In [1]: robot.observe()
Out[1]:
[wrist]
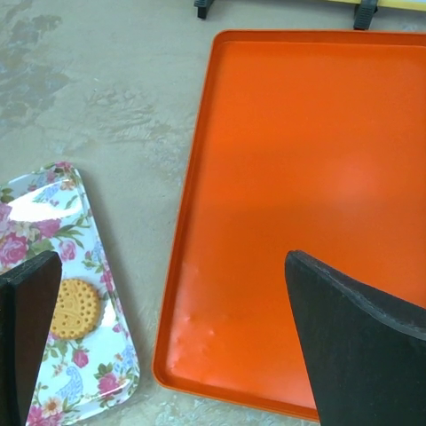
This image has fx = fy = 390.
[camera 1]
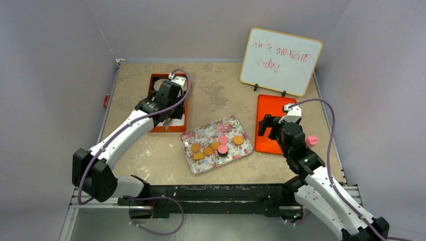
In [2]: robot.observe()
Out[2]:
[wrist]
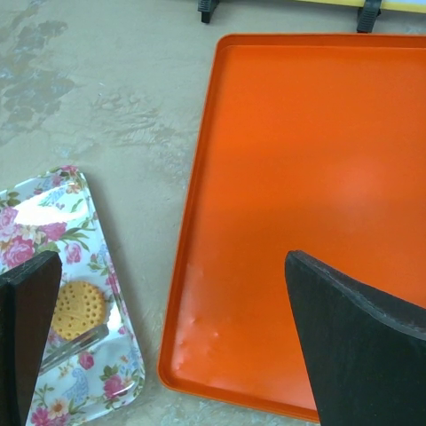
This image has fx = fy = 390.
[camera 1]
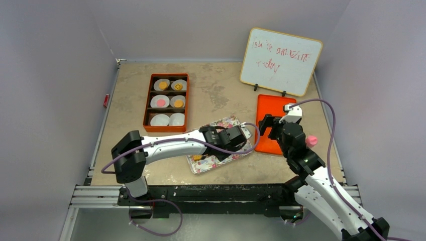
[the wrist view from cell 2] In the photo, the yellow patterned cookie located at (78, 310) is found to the left of the gripper.
